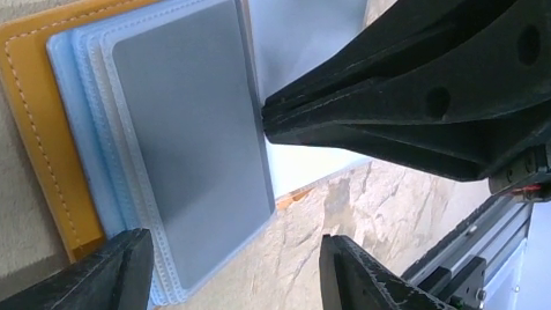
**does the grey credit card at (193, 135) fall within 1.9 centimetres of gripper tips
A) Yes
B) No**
B) No

